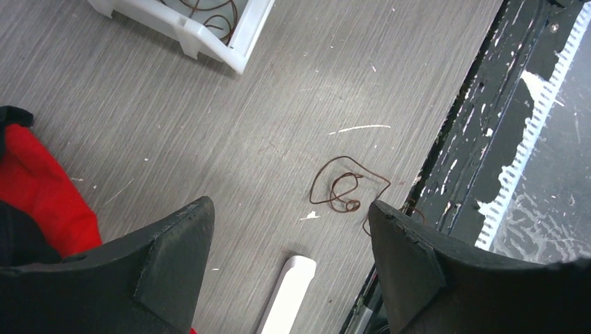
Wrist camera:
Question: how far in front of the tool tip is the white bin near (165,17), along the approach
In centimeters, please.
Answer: Around 16.4 cm to go.

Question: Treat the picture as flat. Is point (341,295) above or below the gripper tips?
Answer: In the picture, point (341,295) is below the gripper tips.

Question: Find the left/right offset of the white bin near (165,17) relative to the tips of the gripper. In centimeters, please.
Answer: Something like 10.1 cm left.

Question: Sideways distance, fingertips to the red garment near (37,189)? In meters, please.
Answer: My estimate is 0.240 m left.

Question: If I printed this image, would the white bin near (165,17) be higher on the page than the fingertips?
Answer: Yes.

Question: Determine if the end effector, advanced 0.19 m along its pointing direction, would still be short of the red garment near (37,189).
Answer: no

